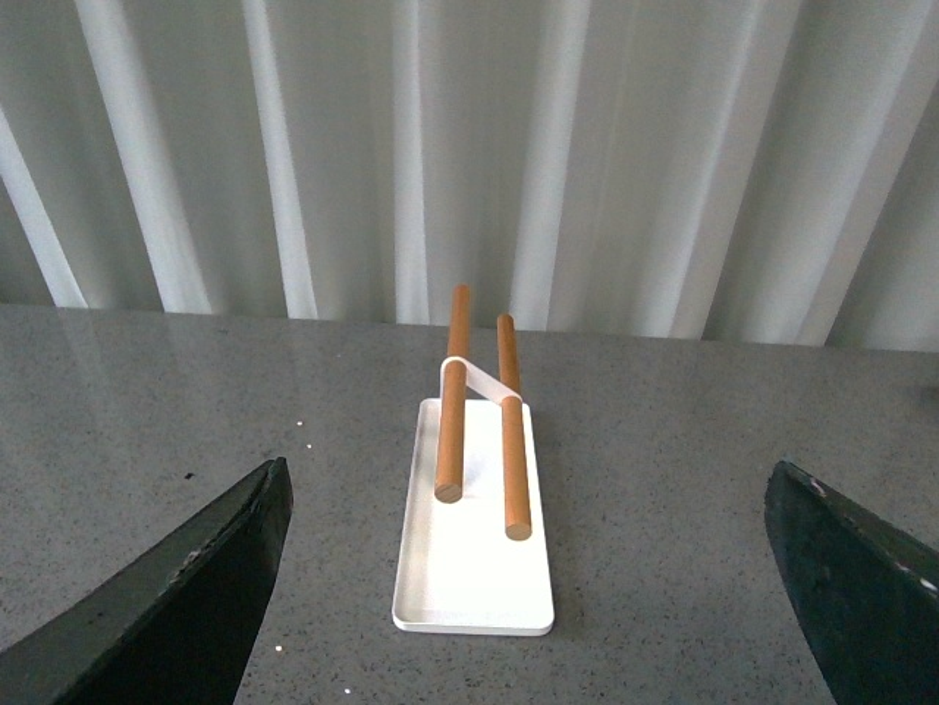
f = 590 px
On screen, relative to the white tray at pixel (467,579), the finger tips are higher.
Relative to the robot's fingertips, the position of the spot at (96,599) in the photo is lower.
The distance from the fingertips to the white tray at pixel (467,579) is 13.2 inches.
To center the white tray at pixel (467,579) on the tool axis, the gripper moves 0.4 inches to the left and 10.6 inches down.
